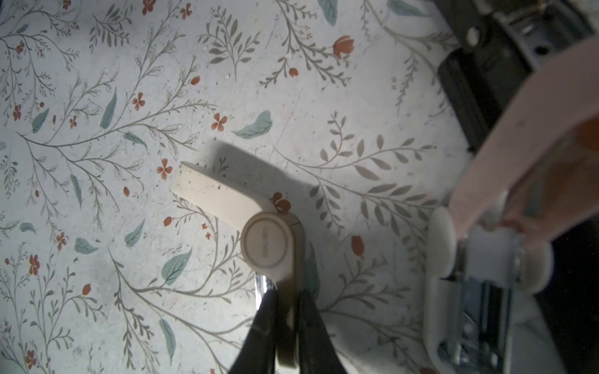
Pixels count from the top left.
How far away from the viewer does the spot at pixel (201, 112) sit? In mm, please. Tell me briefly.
Approximately 148mm.
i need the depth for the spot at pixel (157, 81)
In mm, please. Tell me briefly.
The depth is 166mm.
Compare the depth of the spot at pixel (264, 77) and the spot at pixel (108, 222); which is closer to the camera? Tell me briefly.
Pretty sure it's the spot at pixel (264, 77).
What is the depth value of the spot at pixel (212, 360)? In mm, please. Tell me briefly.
Estimated at 129mm.
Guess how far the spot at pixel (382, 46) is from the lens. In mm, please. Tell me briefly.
111mm, roughly.
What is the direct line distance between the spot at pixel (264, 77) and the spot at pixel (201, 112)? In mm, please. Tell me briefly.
Somewhere around 51mm.
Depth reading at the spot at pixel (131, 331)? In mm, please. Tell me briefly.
Approximately 153mm.
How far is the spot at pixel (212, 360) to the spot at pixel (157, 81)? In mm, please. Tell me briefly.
Just about 190mm.
